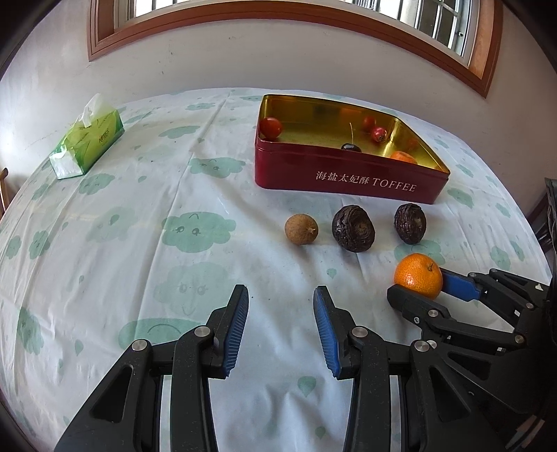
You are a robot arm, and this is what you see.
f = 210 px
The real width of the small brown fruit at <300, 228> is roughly 1.0 in.
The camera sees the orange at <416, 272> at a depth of 5.0 in.
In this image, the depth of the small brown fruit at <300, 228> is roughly 6.2 in.
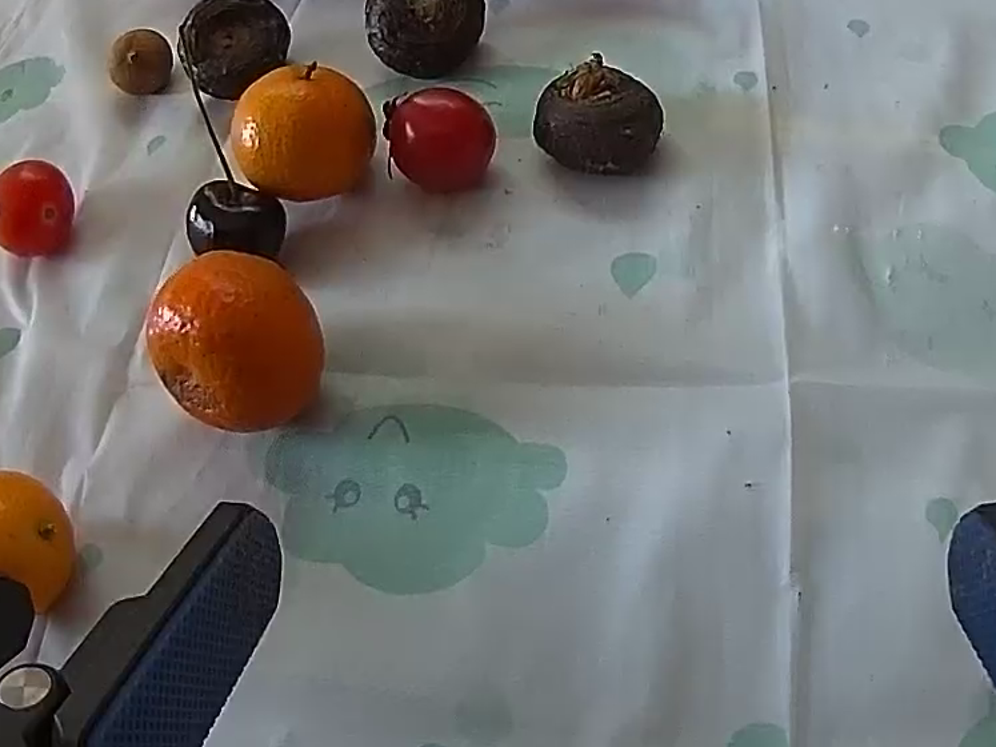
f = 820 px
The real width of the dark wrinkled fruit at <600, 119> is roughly 1.3 in.
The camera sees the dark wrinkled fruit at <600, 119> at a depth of 8.3 in.
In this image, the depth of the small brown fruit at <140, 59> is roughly 9.6 in.
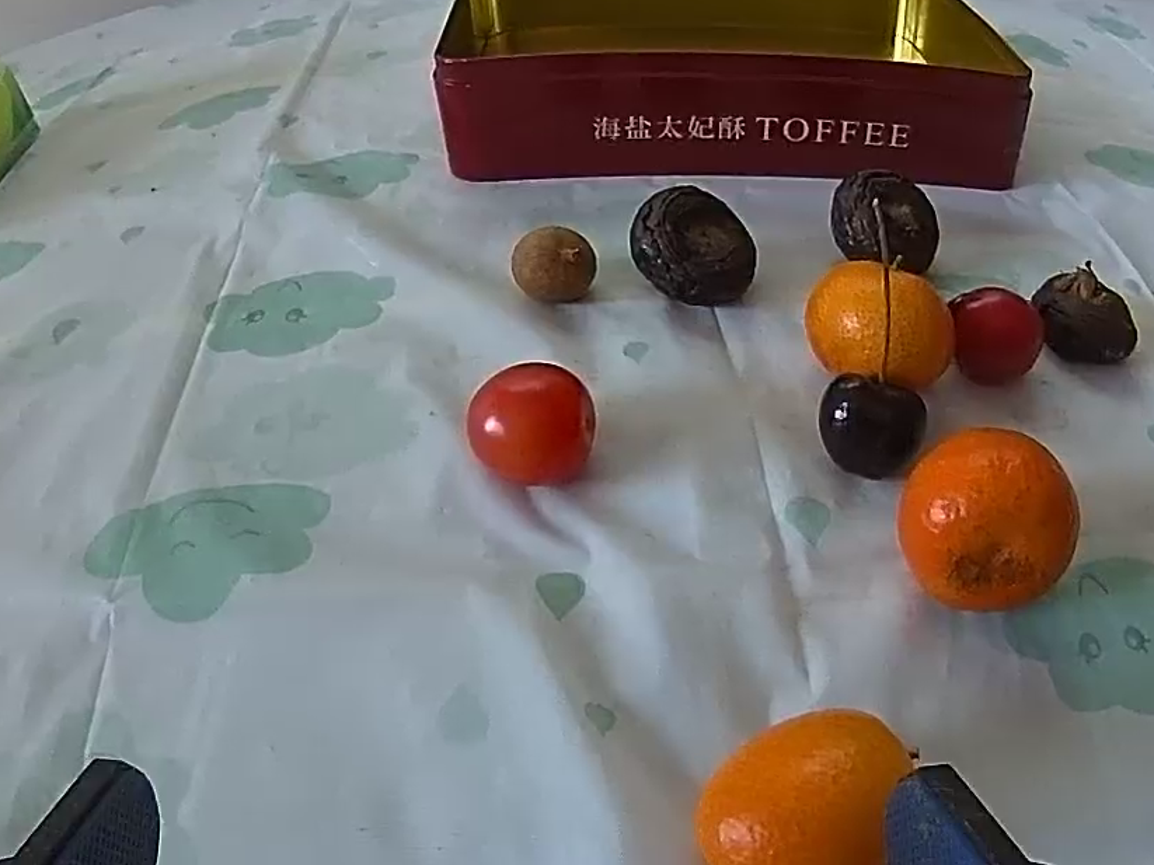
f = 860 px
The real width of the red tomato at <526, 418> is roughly 1.2 in.
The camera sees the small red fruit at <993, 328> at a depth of 8.4 in.
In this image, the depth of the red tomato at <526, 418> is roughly 8.0 in.
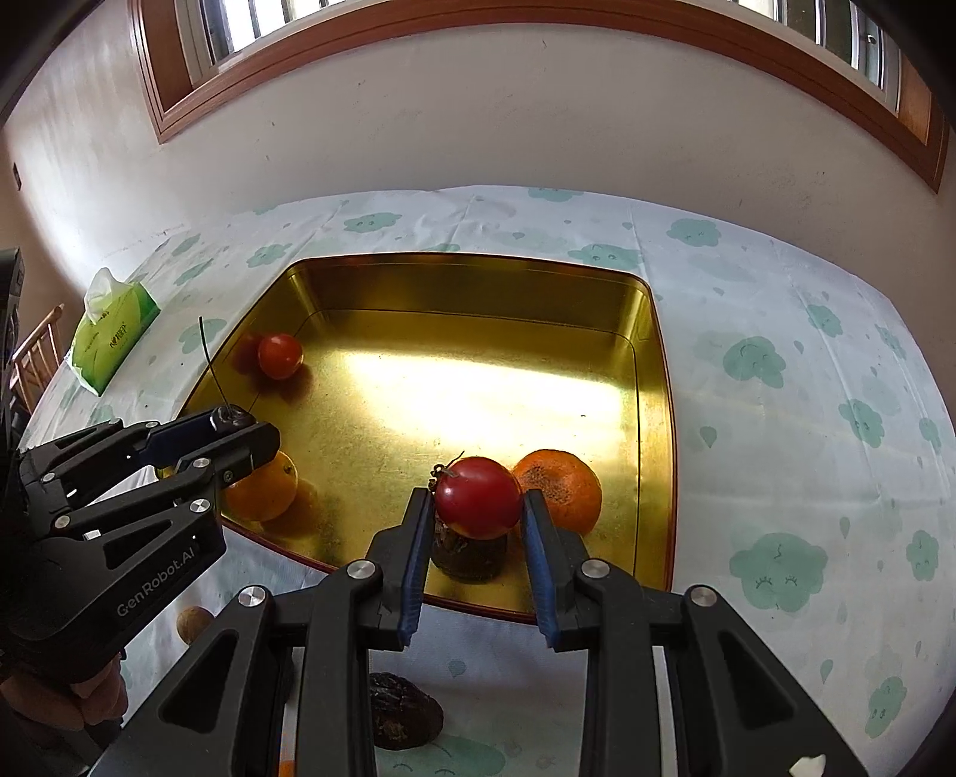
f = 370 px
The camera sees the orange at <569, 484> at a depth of 5.4 in.
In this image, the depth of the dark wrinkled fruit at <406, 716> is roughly 3.7 in.
